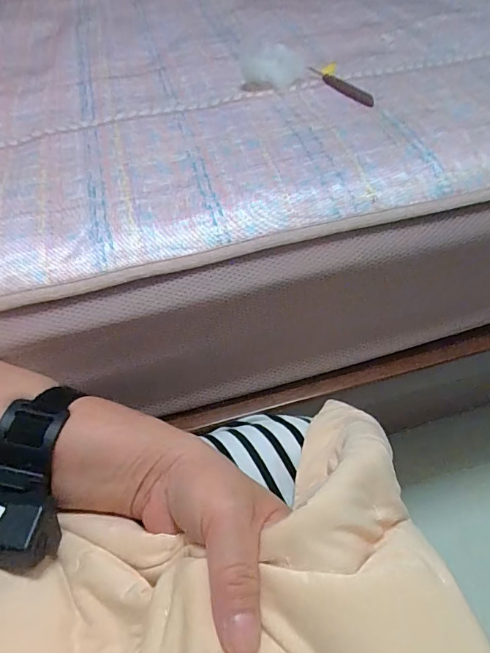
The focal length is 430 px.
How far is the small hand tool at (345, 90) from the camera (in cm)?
51.2
